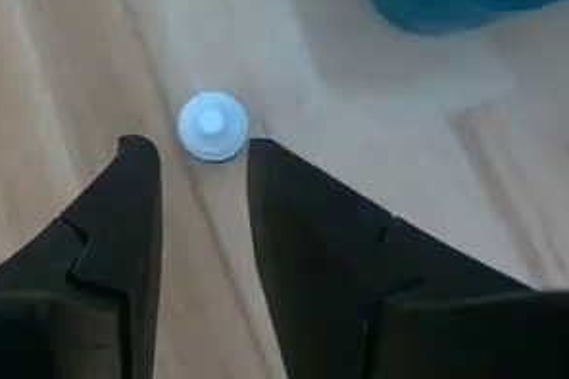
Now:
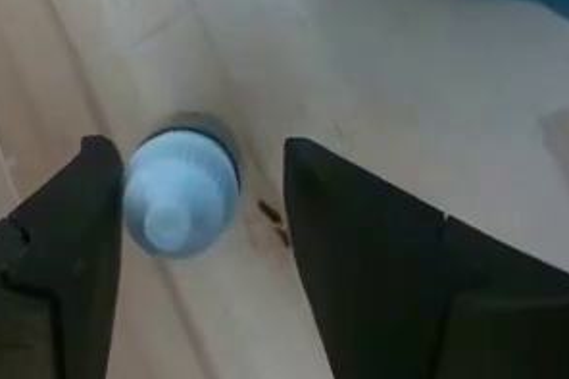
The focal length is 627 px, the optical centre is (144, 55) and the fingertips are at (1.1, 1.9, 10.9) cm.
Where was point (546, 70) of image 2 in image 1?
[450, 82]
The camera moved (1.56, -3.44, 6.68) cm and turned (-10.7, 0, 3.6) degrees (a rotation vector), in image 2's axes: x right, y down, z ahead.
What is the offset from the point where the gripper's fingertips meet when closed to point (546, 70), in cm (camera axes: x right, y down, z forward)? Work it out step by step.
Match in image 1: (450, 82)
Lens distortion: small
Without the rotation = (450, 82) rotated by (10.7, 0, -3.6) degrees = (451, -55)
Parallax in y = -55 − 70 = -125 px
Pixels from centre = -55 − 55 = -110 px
Depth = (focal length × move down − pixels from centre × move ahead) ÷ parallax = (627 × (-3.44) − (-110) × 6.68) ÷ (-125) = (-2156.88 − (-734.8)) ÷ (-125) = -1422.08 ÷ (-125) = 11.4 cm
Right of the camera = (x − centre x) × depth ÷ focal length = (546 − 144) × 11.4 ÷ 627 = 7.3 cm
Down from the camera = (y − centre y) × depth ÷ focal length = (70 − 55) × 11.4 ÷ 627 = 0.3 cm
Offset = (right, down, depth) − fingertips = (7.3, 0.3, 11.4) − (1.1, 1.9, 10.9) = (6.2, -1.6, 0.5) cm
Between the fingers? no
